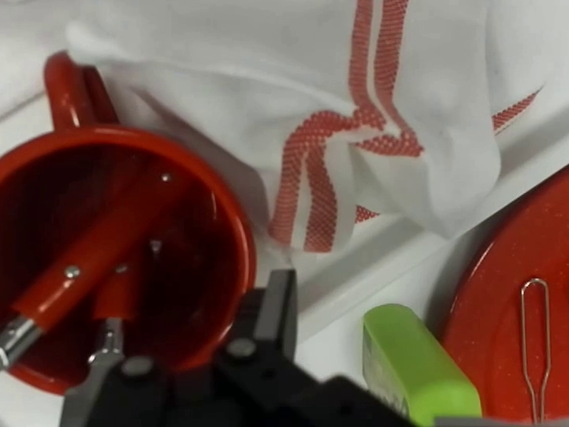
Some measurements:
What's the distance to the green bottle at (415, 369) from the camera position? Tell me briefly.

230 millimeters or so.

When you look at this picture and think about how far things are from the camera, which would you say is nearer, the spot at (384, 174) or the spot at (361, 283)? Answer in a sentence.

The nearer one is the spot at (384, 174).

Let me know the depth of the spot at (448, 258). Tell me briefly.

Depth: 288 millimeters.

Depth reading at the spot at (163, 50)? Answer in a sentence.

That's 141 millimeters.

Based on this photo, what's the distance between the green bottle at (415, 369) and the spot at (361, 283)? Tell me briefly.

Just about 46 millimeters.

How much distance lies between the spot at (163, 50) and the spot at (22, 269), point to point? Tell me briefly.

About 109 millimeters.

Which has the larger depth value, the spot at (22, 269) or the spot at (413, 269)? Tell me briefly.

The spot at (413, 269), by depth.

